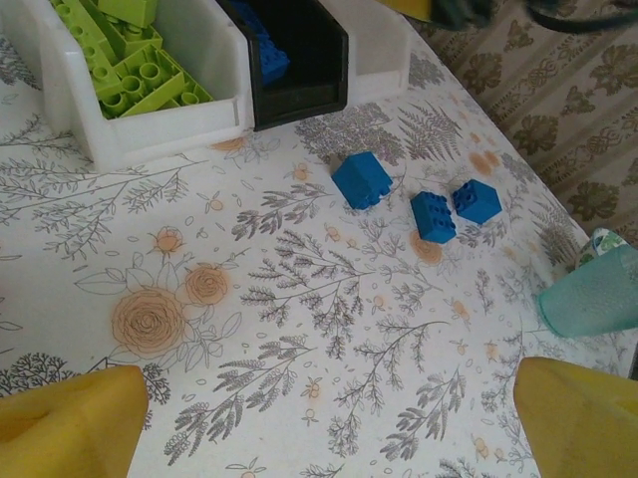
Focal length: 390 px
> To push the blue lego seen at (362, 179) away from the teal cup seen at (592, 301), should I put my hand on the left or right side of the blue lego seen at (362, 179), as seen from the camera?
right
> Suppose the teal cup stays put and the blue lego seen at (362, 179) is blown away from it. Would the blue lego seen at (362, 179) drift to the right in the photo?
no
> Pushing a blind up over this picture from the bottom, which disappears first: the teal cup or the blue lego seen at (362, 179)?
the teal cup
